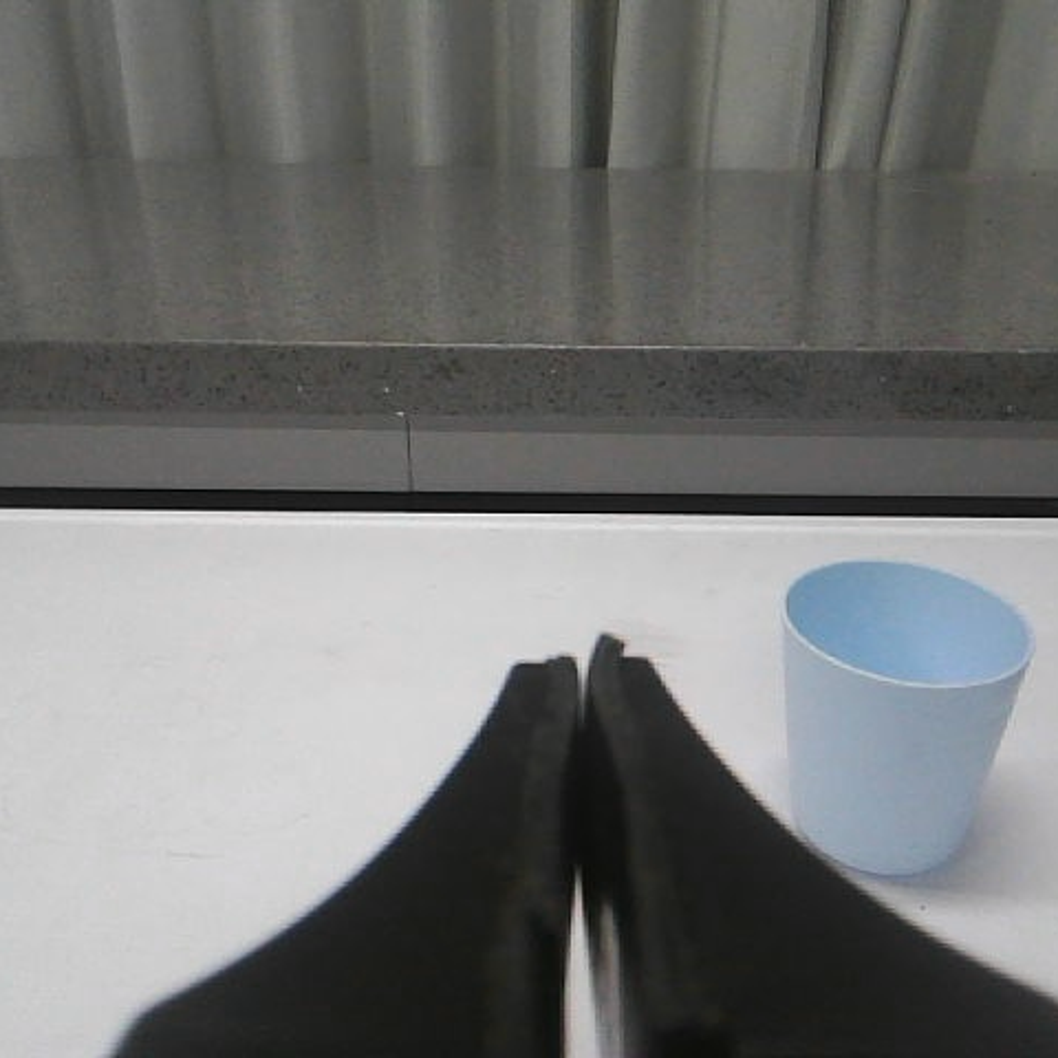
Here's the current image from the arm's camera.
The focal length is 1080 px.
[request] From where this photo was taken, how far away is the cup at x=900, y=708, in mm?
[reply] 317 mm
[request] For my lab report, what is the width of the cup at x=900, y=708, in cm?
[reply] 6.8 cm
